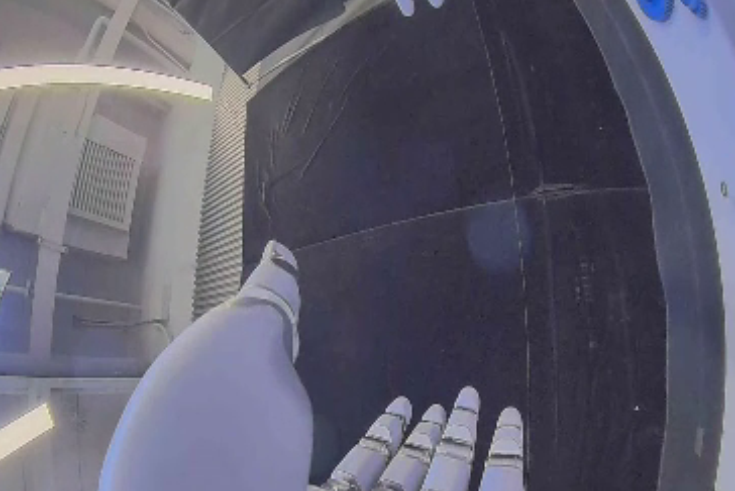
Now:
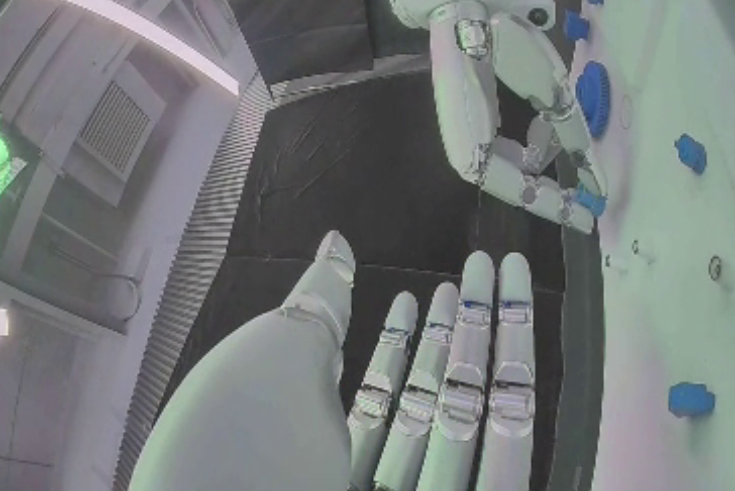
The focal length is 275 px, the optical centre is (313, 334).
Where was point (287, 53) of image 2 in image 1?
[251, 34]
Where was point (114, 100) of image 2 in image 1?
[94, 157]
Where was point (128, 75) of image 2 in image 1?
[101, 128]
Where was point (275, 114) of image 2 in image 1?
[256, 101]
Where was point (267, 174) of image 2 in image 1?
[265, 165]
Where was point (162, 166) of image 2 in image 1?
[159, 200]
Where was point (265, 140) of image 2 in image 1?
[253, 132]
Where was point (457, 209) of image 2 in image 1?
[478, 129]
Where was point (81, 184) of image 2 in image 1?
[86, 251]
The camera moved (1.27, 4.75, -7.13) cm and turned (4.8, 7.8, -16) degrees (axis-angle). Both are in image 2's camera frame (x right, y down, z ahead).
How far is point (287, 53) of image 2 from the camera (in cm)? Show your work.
In image 1: (251, 34)
Lens distortion: too large to triangulate
Estimated depth ≈ 108.3 cm
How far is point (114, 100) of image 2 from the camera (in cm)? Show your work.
In image 1: (94, 157)
Lens distortion: too large to triangulate
Estimated depth ≈ 142.1 cm
